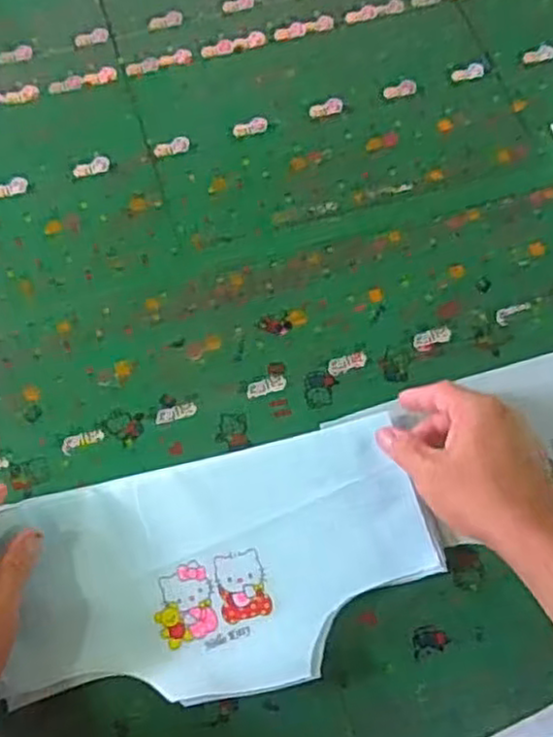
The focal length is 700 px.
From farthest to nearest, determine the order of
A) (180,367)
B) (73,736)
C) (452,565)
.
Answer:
(180,367) → (452,565) → (73,736)

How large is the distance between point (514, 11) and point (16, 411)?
64.1 cm

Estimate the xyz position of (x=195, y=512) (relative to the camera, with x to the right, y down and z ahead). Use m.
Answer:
(-0.061, 0.109, 0.522)

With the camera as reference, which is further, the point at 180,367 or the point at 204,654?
the point at 180,367

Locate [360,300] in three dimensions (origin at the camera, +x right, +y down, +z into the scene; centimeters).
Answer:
(7.1, -5.7, 61.3)

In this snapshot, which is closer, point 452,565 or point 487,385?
point 452,565

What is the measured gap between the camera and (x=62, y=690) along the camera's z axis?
47.0cm

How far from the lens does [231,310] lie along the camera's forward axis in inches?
23.71

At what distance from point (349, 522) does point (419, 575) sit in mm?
62

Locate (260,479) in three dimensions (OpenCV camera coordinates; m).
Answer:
(-0.013, 0.086, 0.540)

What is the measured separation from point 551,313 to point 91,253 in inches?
15.72

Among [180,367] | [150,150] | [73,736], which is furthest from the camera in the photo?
[150,150]

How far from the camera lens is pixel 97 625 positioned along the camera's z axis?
48.3 centimetres

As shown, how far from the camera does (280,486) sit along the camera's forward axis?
1.763 feet

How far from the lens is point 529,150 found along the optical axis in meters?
0.692

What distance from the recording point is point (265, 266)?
2.052 ft

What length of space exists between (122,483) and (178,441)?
0.183 ft

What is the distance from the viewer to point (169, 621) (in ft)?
1.599

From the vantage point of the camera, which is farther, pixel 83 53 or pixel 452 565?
pixel 83 53

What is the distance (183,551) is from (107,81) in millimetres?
469

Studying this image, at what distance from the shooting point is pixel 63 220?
62.8 cm

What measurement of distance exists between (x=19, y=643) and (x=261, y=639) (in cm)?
17.0

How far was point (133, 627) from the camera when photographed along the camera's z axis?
1.588 ft
